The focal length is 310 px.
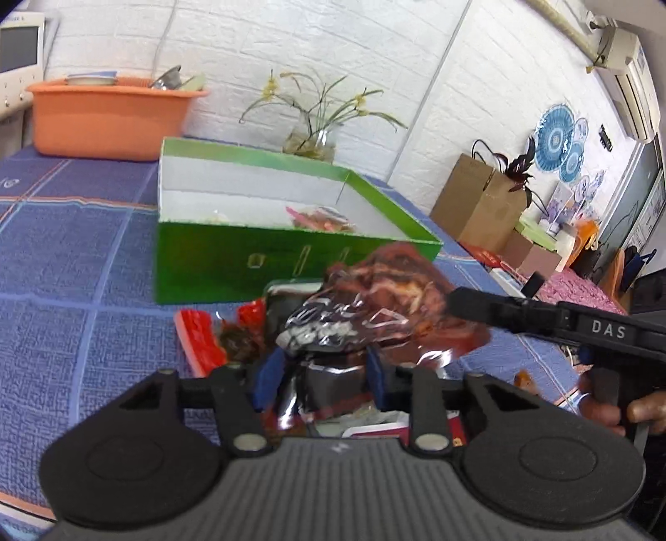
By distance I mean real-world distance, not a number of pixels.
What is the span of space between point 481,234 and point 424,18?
0.663 metres

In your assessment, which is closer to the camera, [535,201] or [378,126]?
[378,126]

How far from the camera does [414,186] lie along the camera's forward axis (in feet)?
2.947

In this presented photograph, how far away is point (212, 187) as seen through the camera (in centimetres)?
36.4

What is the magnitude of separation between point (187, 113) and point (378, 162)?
0.540 m

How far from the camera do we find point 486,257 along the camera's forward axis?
87.9 cm

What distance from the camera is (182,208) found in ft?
1.029

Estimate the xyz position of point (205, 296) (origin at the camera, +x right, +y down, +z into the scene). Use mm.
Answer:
(-103, 14, 216)

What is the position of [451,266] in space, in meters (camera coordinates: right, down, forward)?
(0.174, -0.016, 0.482)

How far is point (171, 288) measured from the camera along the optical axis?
196 mm

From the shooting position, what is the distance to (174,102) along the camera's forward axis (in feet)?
1.104

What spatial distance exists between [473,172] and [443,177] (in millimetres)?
107

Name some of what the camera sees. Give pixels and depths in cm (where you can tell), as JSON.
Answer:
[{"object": "brown snack packet", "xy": [387, 308]}, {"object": "blue tabletop", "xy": [75, 258]}, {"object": "green box", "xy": [233, 258], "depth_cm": 20.8}]

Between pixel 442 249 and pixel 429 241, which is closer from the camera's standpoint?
pixel 429 241

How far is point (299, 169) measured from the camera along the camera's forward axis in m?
0.413

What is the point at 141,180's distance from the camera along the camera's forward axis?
335mm

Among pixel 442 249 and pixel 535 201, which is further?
pixel 535 201

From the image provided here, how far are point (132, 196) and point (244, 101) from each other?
0.412 metres
